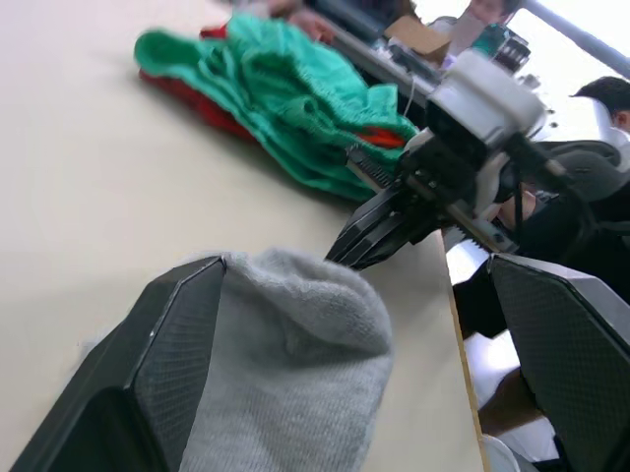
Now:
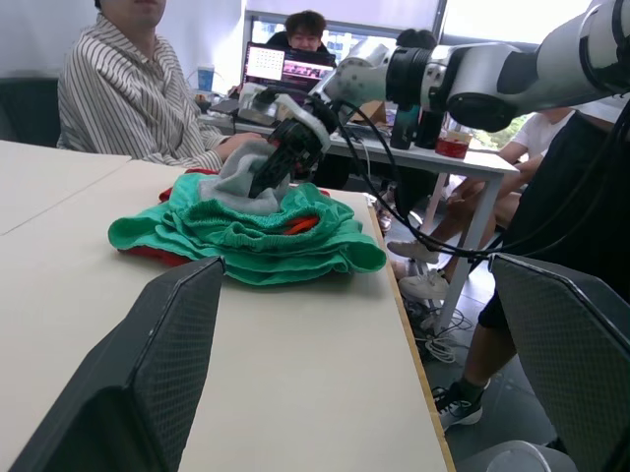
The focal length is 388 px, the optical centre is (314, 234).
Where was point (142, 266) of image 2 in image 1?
[167, 107]
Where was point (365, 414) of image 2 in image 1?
[404, 390]
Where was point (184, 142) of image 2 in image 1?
out of view
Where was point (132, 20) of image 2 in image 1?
out of view
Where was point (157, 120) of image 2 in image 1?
out of view
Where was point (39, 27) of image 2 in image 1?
out of view
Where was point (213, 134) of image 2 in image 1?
out of view
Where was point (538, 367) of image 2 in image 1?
on the gripper
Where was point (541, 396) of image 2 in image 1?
on the gripper
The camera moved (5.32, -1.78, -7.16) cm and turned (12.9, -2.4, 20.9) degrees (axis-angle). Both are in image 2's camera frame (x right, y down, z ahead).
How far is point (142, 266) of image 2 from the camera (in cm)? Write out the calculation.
Same point in image 1: (167, 107)
Lens distortion: small
With the camera's turn undone = (167, 107) rotated by (-12.9, 2.4, -20.9) degrees = (171, 252)
Shift in x = 171 - 142 = 29 px
Pixels from centre = 171 - 314 = -143 px
Depth = (focal length * move right - pixels from centre * move ahead) / shift = (388 * 5.32 - (-143) * (-7.16)) / 29 = (2064.16 - 1023.88) / 29 = 1040.28 / 29 = 35.9 cm
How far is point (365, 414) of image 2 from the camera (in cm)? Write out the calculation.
Same point in image 1: (404, 390)
Lens distortion: small
With the camera's turn undone = (404, 390) rotated by (-12.9, 2.4, -20.9) degrees = (506, 451)
Shift in x = 506 - 365 = 141 px
Pixels from centre = 506 - 314 = 192 px
Depth = (focal length * move right - pixels from centre * move ahead) / shift = (388 * 5.32 - 192 * (-7.16)) / 141 = (2064.16 - (-1374.72)) / 141 = 3438.88 / 141 = 24.4 cm
